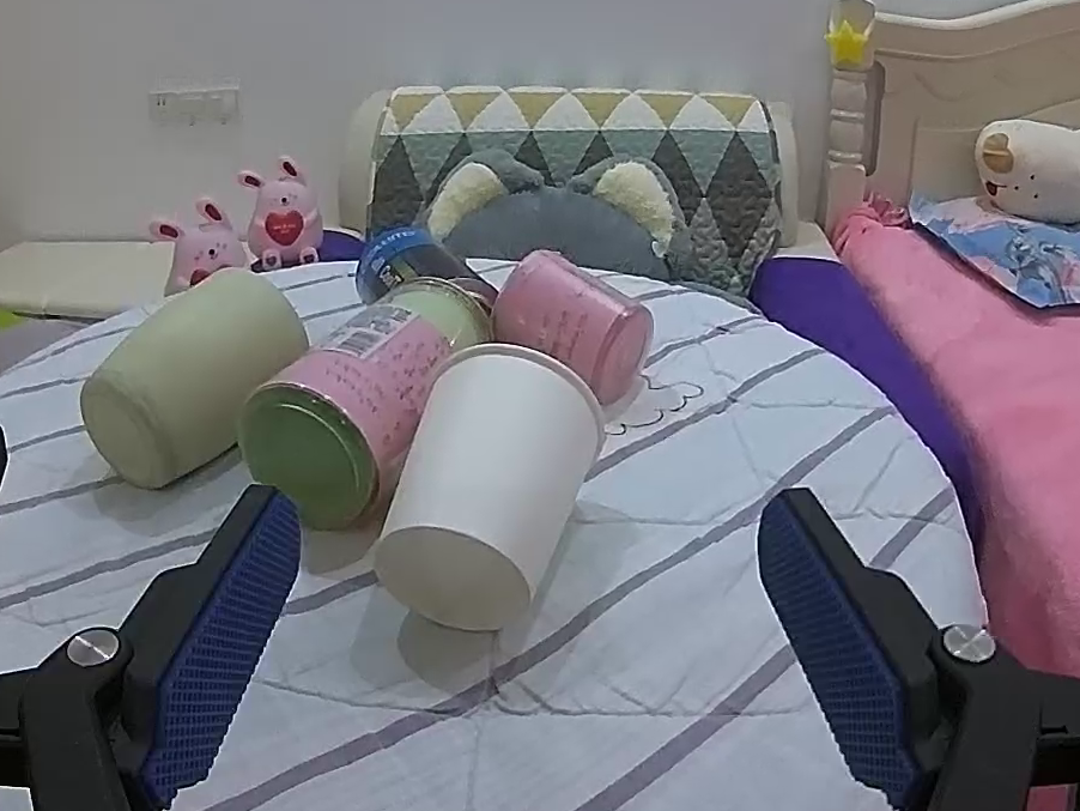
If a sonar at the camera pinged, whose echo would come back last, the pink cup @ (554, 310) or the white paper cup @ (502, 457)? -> the pink cup
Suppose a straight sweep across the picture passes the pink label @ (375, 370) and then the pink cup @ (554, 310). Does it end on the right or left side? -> right
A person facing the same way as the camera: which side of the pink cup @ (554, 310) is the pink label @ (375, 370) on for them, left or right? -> left
